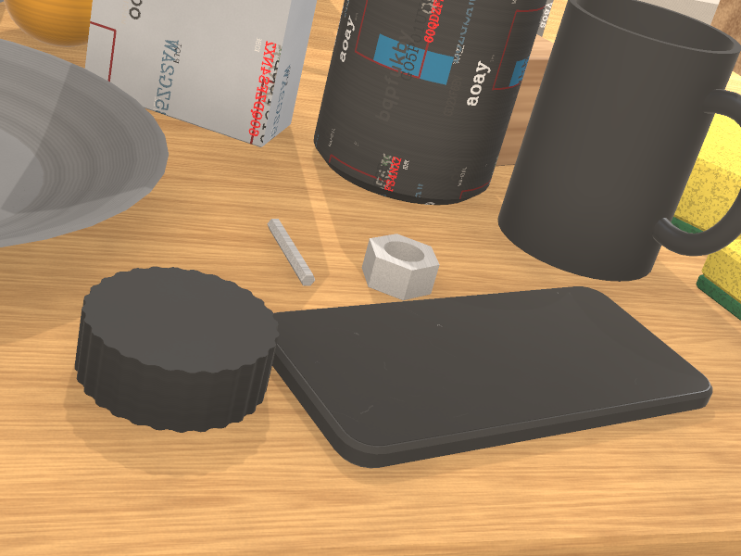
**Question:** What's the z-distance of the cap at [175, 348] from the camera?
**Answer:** 30.9 centimetres

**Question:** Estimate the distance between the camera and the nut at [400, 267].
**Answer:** 40.6 centimetres

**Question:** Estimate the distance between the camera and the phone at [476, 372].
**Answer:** 36.2 centimetres

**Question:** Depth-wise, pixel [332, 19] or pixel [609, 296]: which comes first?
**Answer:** Pixel [609, 296]

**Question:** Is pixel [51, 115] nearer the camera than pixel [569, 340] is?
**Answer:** No

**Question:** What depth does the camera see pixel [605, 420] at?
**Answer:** 36.2 centimetres

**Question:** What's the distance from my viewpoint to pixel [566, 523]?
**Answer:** 31.6 centimetres

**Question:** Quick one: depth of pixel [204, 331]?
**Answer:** 32.1 centimetres

